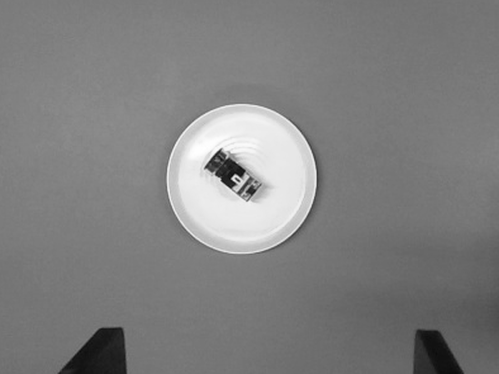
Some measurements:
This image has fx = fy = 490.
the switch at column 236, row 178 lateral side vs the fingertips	left
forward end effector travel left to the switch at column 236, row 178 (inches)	16.8
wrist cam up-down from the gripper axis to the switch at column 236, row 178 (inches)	0.7 up
